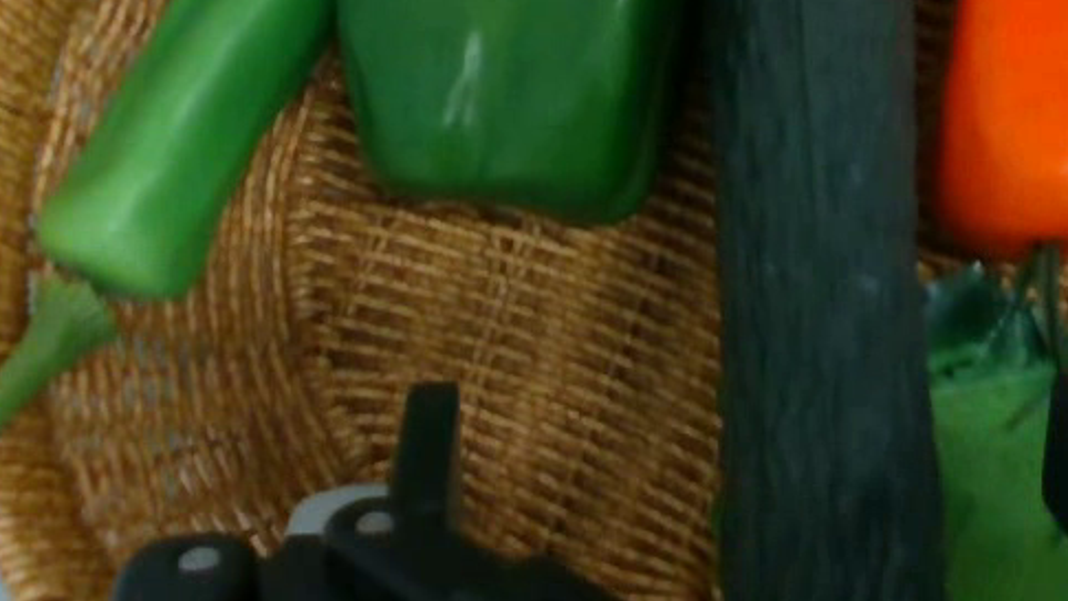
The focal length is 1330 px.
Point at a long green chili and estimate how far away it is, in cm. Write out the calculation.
Location: (201, 113)
Edge pixels: (122, 81), (249, 156)
Span in the image = √((249 - 122)² + (156 - 81)²) = 147 px
Physical span ≈ 2.9 cm
Distance from the camera = focal length · physical span / span in the image = 1330 · 2.9 / 147 = 26.2 cm
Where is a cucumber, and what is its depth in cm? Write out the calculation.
Location: (818, 181)
Edge pixels: (719, 181), (915, 176)
Span in the image = √((915 - 719)² + (181 - 176)²) = 196 px
Physical span ≈ 3.3 cm
Distance from the camera = focal length · physical span / span in the image = 1330 · 3.3 / 196 = 22.4 cm
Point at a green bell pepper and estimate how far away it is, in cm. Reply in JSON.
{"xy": [507, 1], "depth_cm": 24.0}
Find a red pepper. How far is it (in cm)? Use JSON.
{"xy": [1049, 23], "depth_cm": 24.0}
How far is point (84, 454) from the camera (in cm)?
27.4
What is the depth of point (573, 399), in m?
0.296
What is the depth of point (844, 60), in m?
0.232
